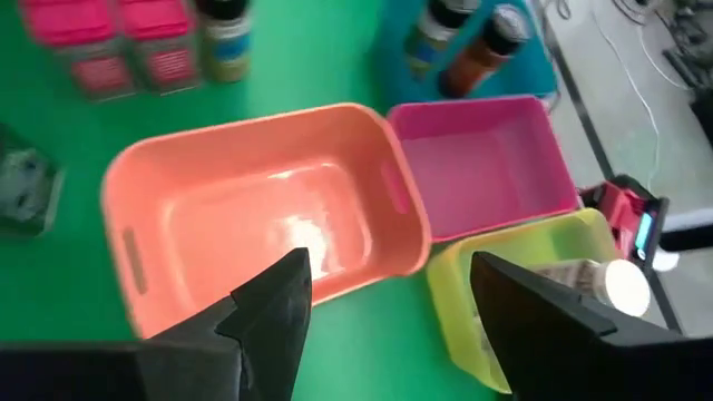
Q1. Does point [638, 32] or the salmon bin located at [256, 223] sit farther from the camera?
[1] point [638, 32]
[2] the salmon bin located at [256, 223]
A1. 1

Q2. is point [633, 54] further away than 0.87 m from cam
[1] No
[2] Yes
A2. 2

